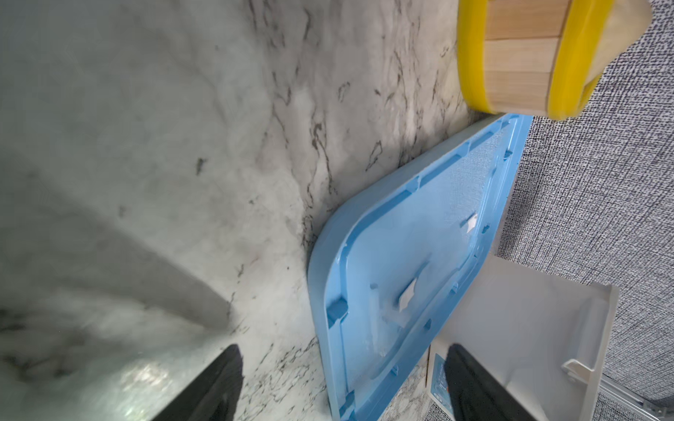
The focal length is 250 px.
what depth is the spot at (166, 282) at
[meters] Reply in plain English. -> Measured from the camera, the spot at (166, 282) is 0.078 meters away.
Check which of the spot at (421, 18) and the spot at (349, 325) is farther from the camera. Reply in plain English. -> Of the pair the spot at (421, 18) and the spot at (349, 325), the one farther out is the spot at (349, 325).
Please compute the straight-line distance between the spot at (567, 329) and the spot at (166, 282). [meters] Reply in plain English. -> The real-world distance between the spot at (567, 329) and the spot at (166, 282) is approximately 0.431 meters.
Tell me which of the spot at (498, 29) and the spot at (286, 234) is more distant from the lens. Reply in plain English. -> Of the spot at (498, 29) and the spot at (286, 234), the more distant from the viewpoint is the spot at (498, 29).
which of the spot at (592, 51) and the spot at (567, 329) does the camera see from farther away
Reply in plain English. -> When the spot at (592, 51) and the spot at (567, 329) are compared by camera distance, the farther is the spot at (567, 329).
